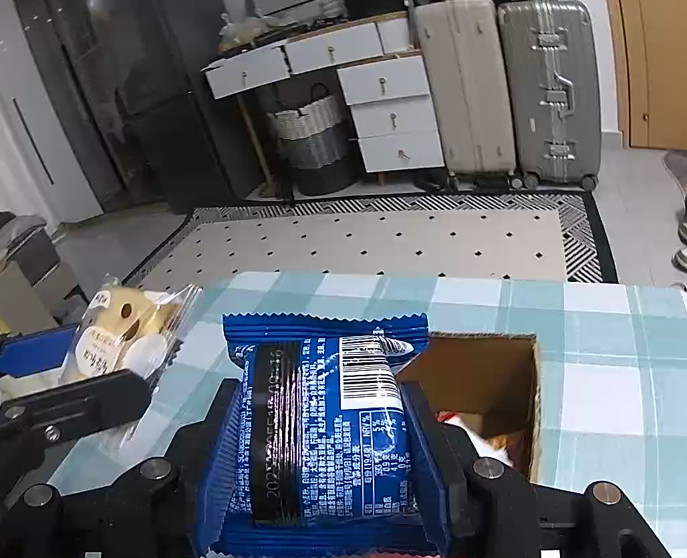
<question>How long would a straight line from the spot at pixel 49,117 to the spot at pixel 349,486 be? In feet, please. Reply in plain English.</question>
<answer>I get 10.5 ft.</answer>
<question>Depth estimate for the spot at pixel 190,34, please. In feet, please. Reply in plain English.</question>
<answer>Somewhere near 5.4 ft.</answer>
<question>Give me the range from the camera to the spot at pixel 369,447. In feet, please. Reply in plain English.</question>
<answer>0.3 ft or so.</answer>
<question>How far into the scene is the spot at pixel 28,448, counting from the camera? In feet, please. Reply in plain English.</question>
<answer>0.3 ft, roughly.</answer>
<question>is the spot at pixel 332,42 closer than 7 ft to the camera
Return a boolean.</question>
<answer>true</answer>
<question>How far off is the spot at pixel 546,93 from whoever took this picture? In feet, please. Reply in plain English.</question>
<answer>I'd estimate 4.1 ft.</answer>
